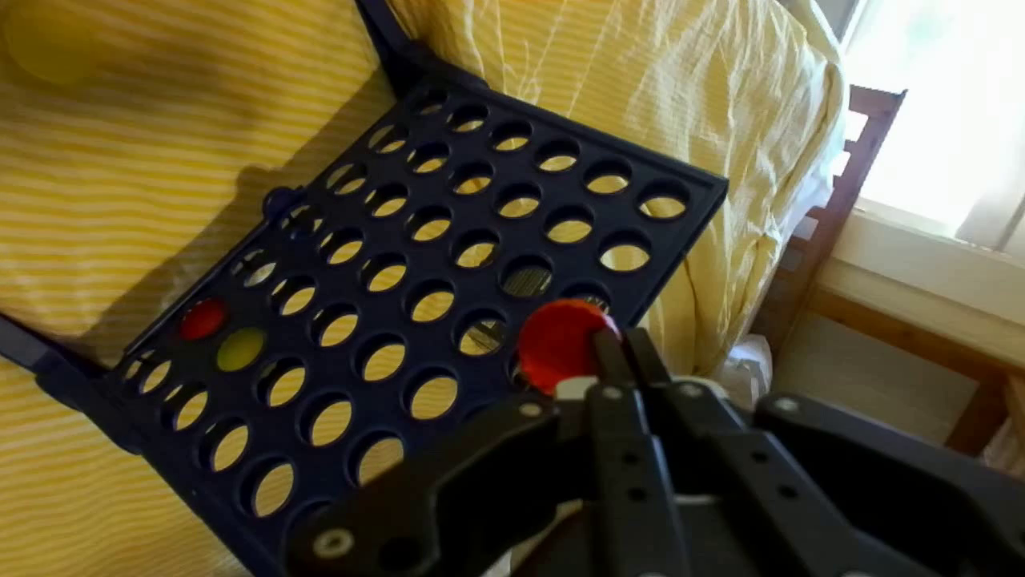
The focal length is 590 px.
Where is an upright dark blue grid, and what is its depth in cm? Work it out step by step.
Location: (430, 261)
Endpoints: (156, 470), (551, 113)
Span in the image = √((551 - 156)² + (470 - 113)²) = 532 px
True span ≈ 25.8 cm
Distance from the camera = focal length × true span / span in the image = 590 × 25.8 / 532 = 28.6 cm
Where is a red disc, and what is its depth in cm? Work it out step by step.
Location: (202, 319)
Endpoints: (179, 329), (225, 310)
Span in the image = √((225 - 179)² + (329 - 310)²) = 50 px
True span ≈ 2.5 cm
Distance from the camera = focal length × true span / span in the image = 590 × 2.5 / 50 = 29.5 cm
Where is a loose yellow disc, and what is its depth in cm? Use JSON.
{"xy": [52, 39], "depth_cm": 24.6}
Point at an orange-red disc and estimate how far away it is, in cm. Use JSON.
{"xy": [557, 344], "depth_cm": 17.1}
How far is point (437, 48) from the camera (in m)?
0.368
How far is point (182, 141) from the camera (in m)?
0.304
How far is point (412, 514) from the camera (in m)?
0.090
